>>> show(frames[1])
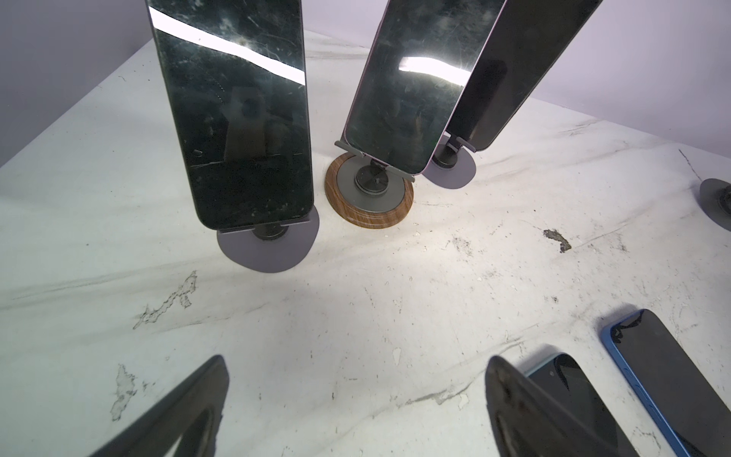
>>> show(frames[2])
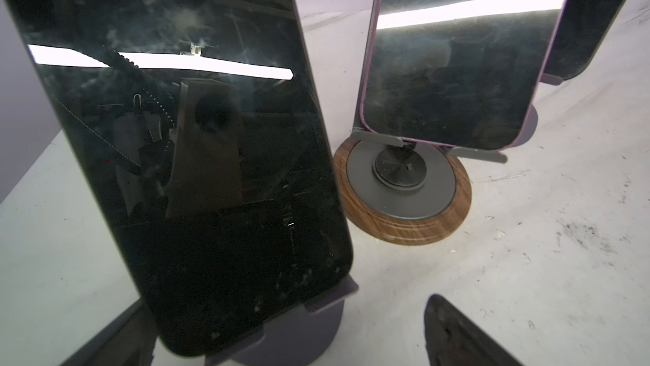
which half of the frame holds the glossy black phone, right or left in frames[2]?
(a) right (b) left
b
